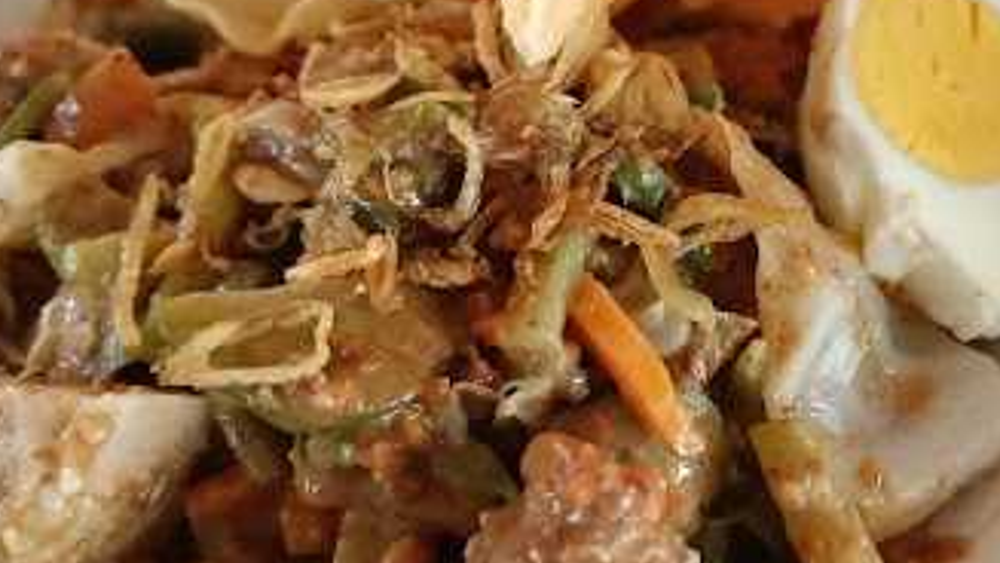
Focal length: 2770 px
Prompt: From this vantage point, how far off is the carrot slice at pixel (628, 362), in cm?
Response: That's 35 centimetres.

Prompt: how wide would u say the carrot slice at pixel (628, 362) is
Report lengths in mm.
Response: Somewhere near 7 millimetres.

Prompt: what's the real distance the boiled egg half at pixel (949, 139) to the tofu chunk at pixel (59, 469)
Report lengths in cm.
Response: I get 13 centimetres.

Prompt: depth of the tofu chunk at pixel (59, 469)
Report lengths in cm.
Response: It's 34 centimetres away.

